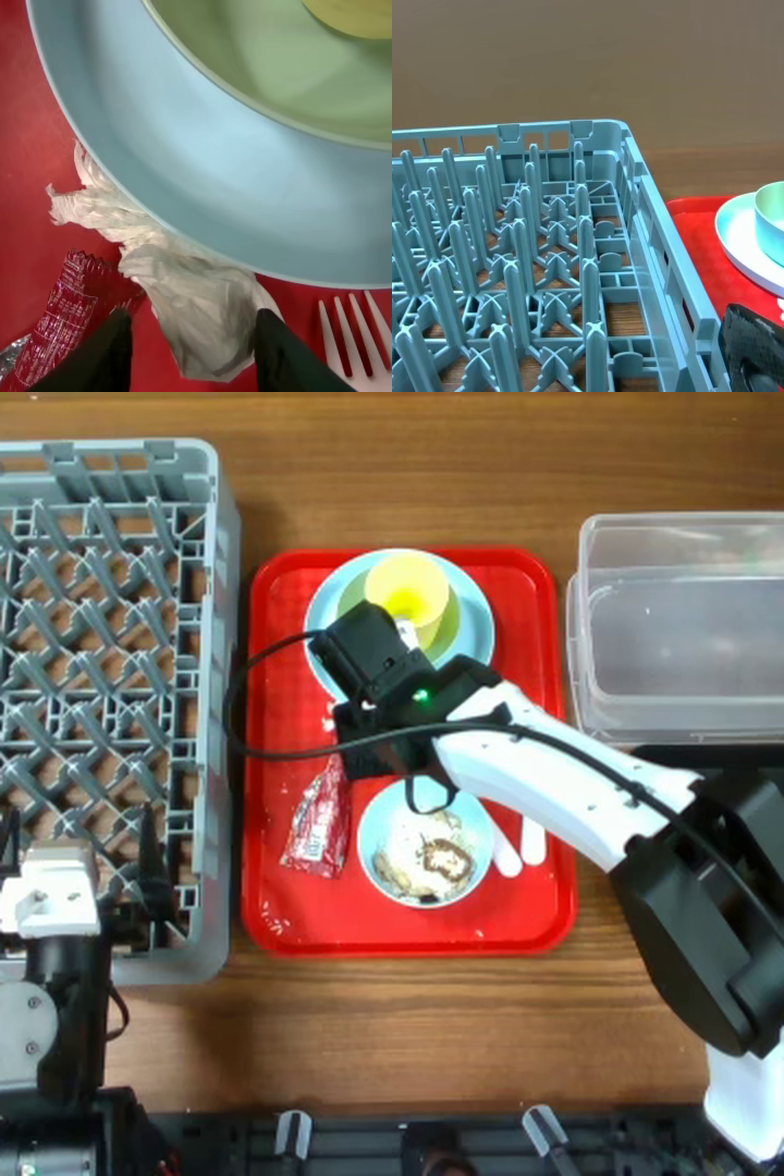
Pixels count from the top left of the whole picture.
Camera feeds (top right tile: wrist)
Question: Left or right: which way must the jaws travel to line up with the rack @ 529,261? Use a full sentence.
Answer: The rack @ 529,261 lies to the gripper's left.

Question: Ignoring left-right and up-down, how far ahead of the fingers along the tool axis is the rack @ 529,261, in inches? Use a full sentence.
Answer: Moving straight along its axis, the tool tip reaches the level of the rack @ 529,261 after 6.8 in.

